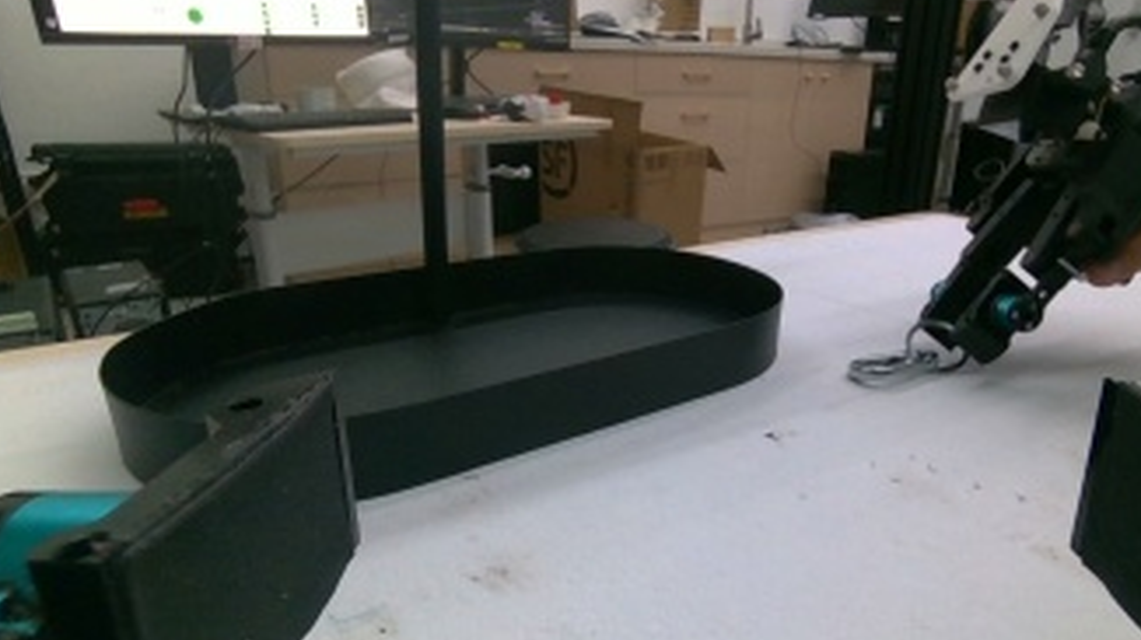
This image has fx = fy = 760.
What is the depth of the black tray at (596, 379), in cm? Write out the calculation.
Real size: about 25.9 cm
Edge pixels: (112, 422), (778, 329)
Size in the image = sqrt((778 - 112)^2 + (422 - 329)^2) = 672 px
Depth = focal length * real size / size in the image = 760 * 25.9 / 672 = 29.3 cm
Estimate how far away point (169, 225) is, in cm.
240.8
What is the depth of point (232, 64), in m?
1.579
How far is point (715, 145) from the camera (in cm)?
313.5
